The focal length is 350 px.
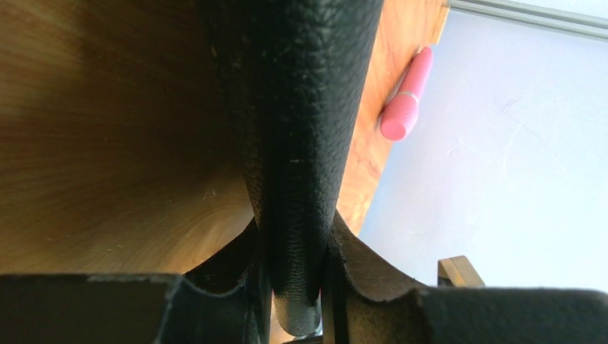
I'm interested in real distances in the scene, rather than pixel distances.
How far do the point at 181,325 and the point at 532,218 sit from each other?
2.739ft

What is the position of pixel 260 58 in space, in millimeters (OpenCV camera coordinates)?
(-6, -16, 48)

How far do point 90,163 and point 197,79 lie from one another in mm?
41

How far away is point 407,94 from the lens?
0.466 m

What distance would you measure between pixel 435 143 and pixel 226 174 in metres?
0.708

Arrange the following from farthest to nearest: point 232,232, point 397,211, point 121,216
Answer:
point 397,211
point 232,232
point 121,216

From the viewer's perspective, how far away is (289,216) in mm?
81

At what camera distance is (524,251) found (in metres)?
0.709

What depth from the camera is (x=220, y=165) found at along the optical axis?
139mm

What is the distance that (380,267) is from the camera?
8.4 cm

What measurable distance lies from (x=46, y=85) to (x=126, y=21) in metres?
0.023

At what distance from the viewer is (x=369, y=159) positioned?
519mm

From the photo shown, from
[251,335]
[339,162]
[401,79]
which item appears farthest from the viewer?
[401,79]

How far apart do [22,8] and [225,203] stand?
0.104 meters

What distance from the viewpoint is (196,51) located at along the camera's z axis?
0.104 metres

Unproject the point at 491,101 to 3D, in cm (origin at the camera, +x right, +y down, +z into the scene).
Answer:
(40.6, -15.2, 75.0)

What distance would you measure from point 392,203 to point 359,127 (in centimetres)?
46.2

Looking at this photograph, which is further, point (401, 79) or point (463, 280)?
point (401, 79)

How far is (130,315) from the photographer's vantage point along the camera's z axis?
0.104 feet

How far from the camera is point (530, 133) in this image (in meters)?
0.724

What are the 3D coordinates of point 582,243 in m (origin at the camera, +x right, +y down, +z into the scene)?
(0.550, 0.140, 0.682)

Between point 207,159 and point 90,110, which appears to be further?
point 207,159
